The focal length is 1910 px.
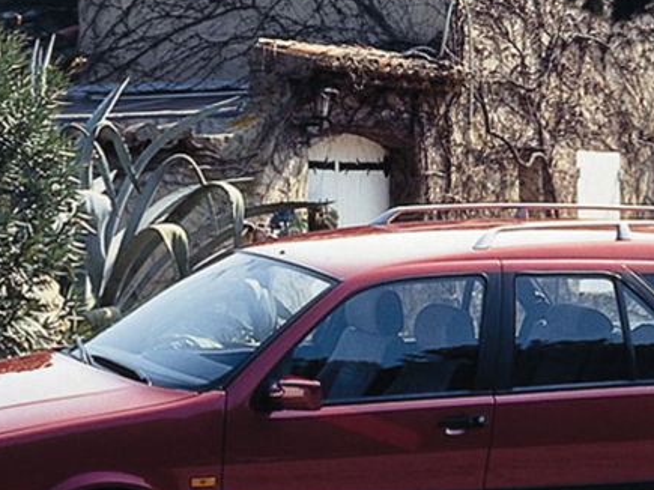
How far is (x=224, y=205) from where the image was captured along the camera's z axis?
16.1 metres

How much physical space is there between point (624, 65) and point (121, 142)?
9844mm

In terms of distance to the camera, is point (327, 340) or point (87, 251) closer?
point (327, 340)

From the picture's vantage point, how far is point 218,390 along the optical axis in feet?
23.6

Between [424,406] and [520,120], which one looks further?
[520,120]

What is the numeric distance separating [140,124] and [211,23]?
3.05m

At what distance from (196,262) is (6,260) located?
2108 mm

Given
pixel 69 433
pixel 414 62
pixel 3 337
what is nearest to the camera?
pixel 69 433

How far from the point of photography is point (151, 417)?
277 inches

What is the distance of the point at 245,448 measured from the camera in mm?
7114

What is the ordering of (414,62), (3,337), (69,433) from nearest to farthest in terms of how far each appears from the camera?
(69,433) → (3,337) → (414,62)

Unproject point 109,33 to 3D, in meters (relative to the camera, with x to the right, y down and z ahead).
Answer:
(-2.37, -2.29, 20.81)

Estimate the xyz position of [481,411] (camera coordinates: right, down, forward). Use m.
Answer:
(0.61, 0.65, 7.46)

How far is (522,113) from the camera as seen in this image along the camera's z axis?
21.5 metres

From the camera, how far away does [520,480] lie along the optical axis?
7.46m

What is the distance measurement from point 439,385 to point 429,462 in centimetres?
32

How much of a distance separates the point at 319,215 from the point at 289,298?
1044 centimetres

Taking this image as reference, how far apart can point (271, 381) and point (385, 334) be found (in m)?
0.55

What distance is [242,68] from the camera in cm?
2038

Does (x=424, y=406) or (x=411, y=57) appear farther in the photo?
(x=411, y=57)

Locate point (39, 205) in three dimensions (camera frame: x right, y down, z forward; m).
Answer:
(-1.94, -0.27, 12.94)

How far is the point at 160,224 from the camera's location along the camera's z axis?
14.0 meters

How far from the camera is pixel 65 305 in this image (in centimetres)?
1334
